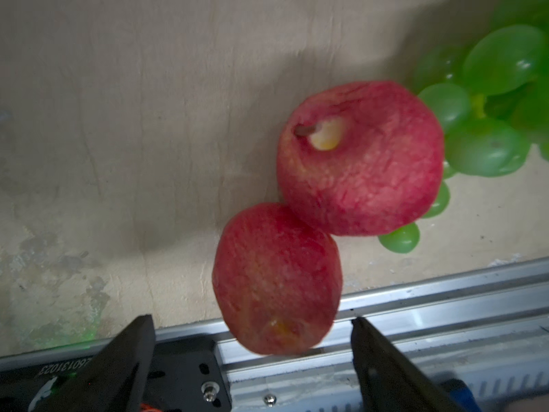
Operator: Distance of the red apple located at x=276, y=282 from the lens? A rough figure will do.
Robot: ~83 millimeters
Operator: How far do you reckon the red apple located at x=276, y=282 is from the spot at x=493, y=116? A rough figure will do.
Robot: ~96 millimeters
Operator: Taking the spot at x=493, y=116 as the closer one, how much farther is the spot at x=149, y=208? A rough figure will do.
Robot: ~26 millimeters
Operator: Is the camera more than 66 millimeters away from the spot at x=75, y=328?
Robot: yes
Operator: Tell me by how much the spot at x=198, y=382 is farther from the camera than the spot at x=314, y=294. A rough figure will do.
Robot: ~82 millimeters
